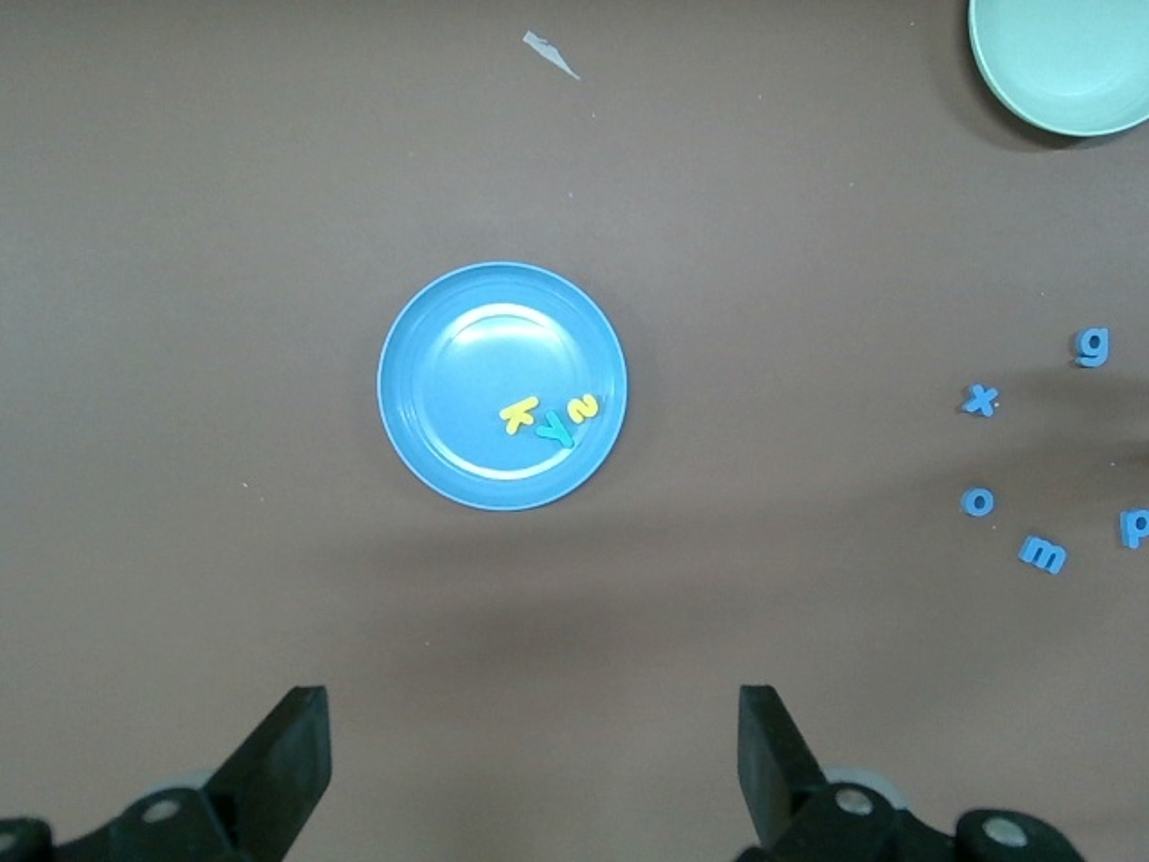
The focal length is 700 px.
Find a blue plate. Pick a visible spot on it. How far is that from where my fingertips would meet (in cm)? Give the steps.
Where the fingertips would meet: at (536, 701), depth ≈ 16.4 cm
Blue plate: at (499, 363), depth ≈ 57.0 cm
Forward = object depth − fingertip depth = 57.0 − 16.4 = 40.6 cm
Right of the fingertips ≈ -5.5 cm
Down from the fingertips ≈ -12.4 cm
Total distance = √(forward² + right² + down²) = √(40.6² + (-5.5)² + (-12.4)²) = 42.8 cm
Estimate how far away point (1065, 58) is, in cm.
56.7
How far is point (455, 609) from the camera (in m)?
0.596
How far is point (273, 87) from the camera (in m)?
0.547
